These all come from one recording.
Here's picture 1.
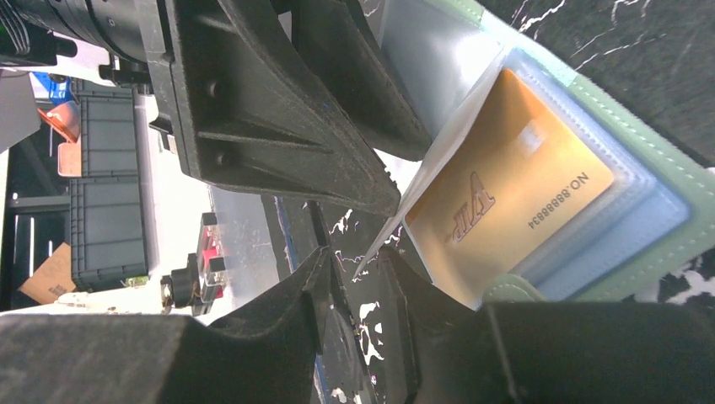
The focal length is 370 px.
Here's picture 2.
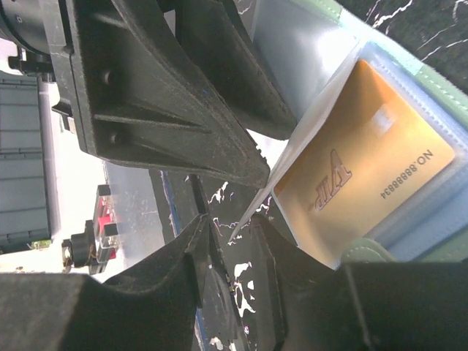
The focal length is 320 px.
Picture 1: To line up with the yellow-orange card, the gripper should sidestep right.
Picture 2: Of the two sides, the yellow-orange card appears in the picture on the right.
